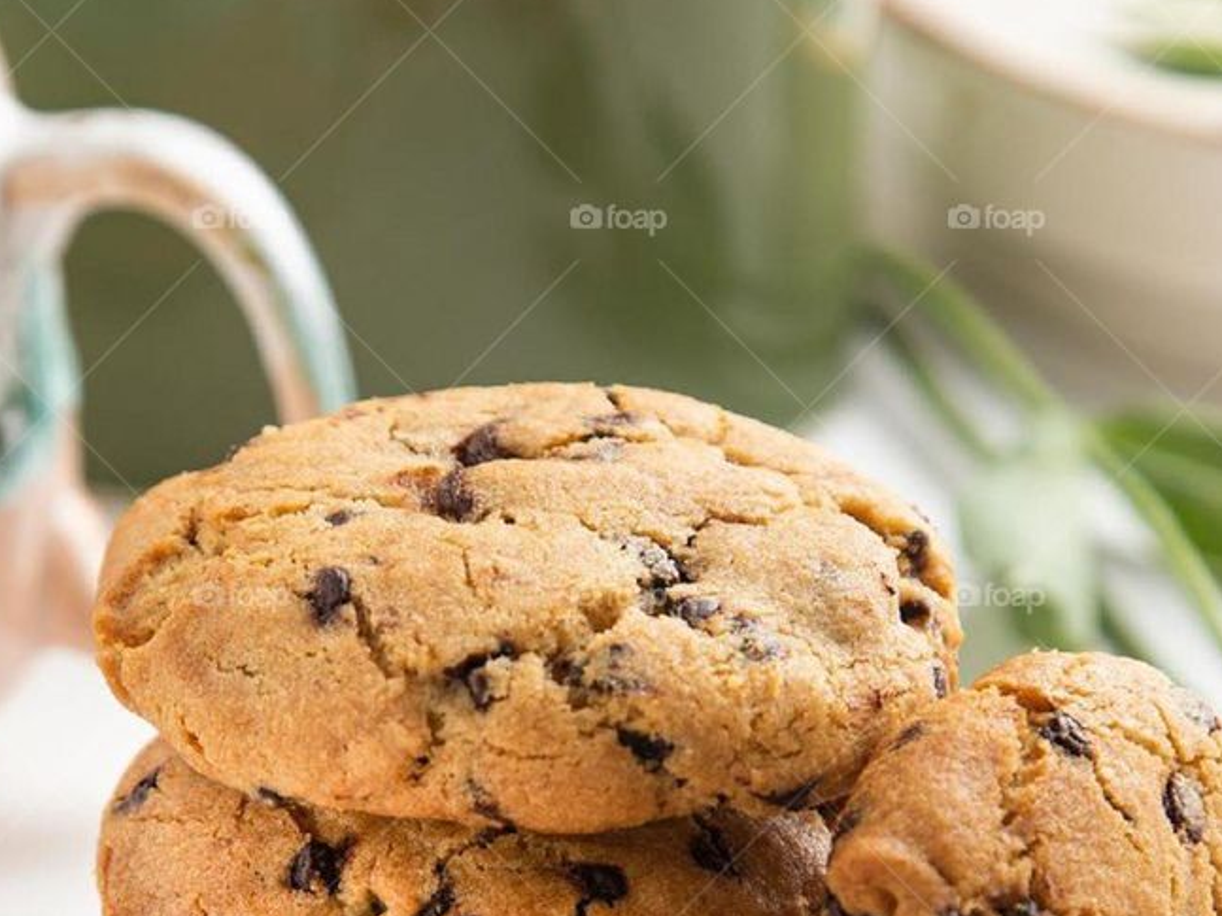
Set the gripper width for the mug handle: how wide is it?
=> Best guess: 3.1 cm.
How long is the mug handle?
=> 5.8 cm end to end.
